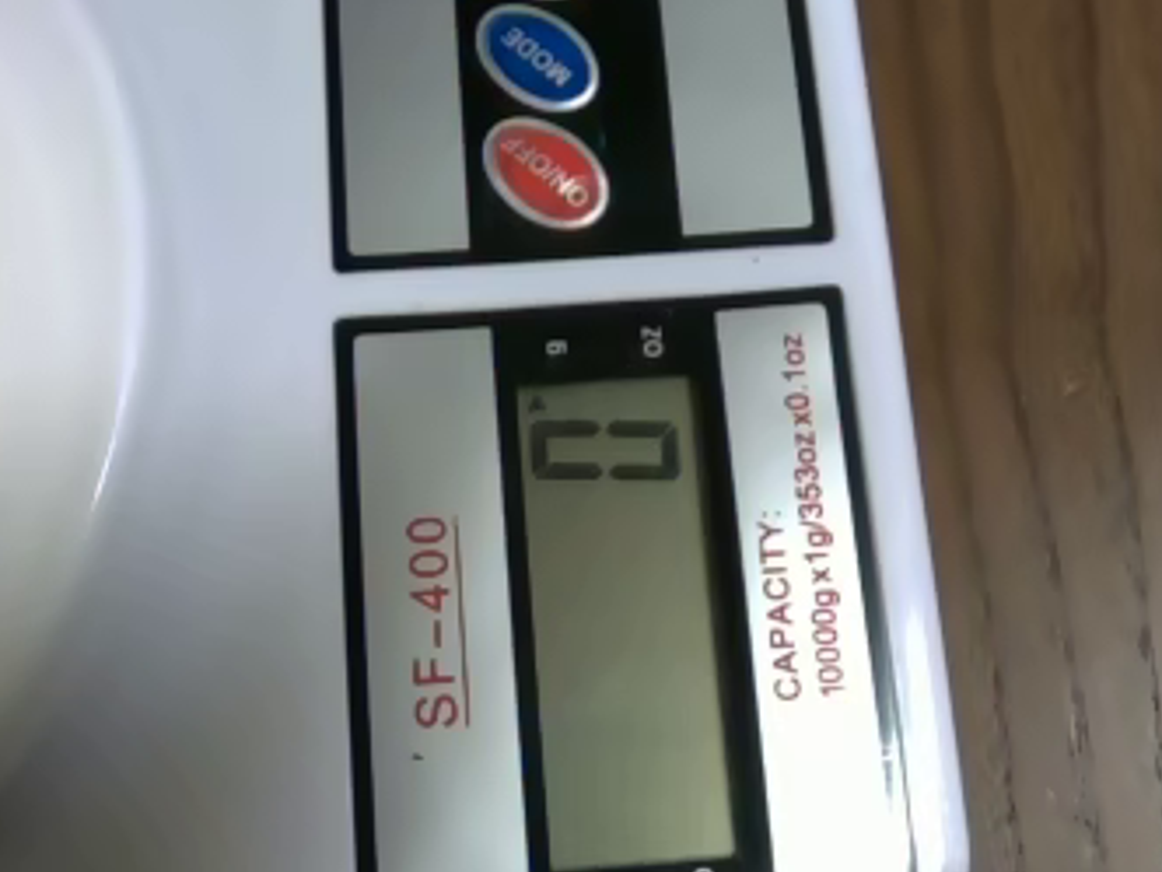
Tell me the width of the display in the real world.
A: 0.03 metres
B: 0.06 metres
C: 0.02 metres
C
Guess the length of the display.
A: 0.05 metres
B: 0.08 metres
A
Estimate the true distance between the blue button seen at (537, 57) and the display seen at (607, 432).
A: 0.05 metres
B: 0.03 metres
A
